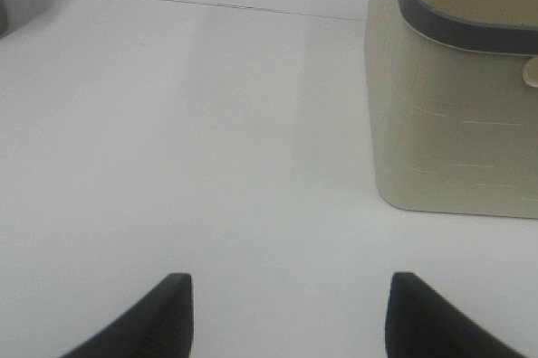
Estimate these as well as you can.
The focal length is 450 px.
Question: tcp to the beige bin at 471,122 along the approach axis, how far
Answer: 9.5in

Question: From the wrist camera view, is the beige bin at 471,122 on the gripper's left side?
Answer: no

